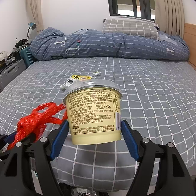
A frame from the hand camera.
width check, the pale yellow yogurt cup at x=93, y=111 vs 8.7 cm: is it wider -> No.
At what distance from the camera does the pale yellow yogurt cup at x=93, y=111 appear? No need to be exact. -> 10 cm.
